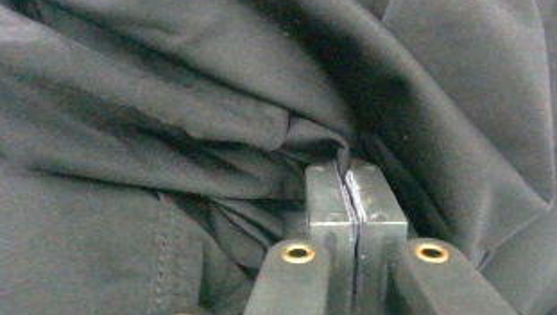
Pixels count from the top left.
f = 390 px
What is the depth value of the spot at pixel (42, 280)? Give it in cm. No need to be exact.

9 cm, roughly.

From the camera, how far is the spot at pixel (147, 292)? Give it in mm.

About 93 mm.

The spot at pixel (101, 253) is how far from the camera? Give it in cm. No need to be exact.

It's roughly 10 cm from the lens.

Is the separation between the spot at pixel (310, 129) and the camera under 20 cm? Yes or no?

yes

